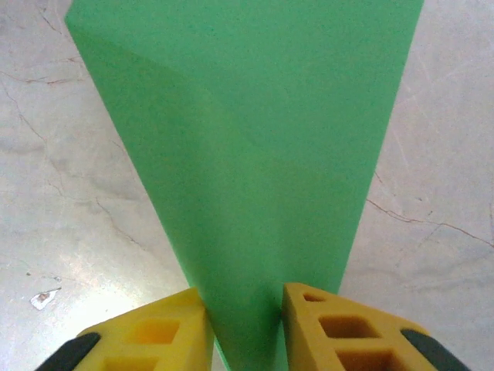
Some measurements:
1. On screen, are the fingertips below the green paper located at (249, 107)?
yes
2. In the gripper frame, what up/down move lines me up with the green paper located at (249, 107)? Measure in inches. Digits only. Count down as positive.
-2.0
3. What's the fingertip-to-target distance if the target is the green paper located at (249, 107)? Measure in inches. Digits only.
2.5
